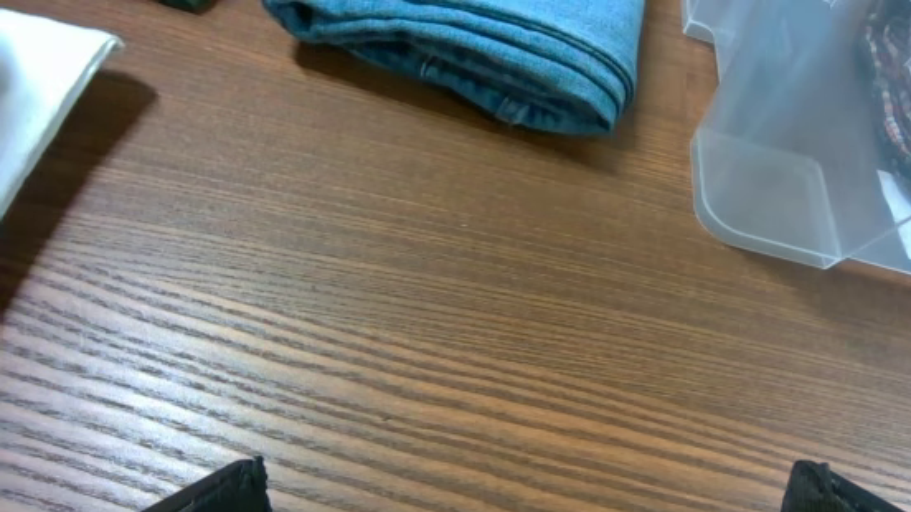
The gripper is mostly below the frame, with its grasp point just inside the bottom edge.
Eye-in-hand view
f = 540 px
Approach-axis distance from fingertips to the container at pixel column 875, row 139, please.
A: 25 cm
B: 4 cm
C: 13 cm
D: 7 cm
C
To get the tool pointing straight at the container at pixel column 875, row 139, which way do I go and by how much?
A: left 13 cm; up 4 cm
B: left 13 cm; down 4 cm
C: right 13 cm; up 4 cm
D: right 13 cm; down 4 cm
C
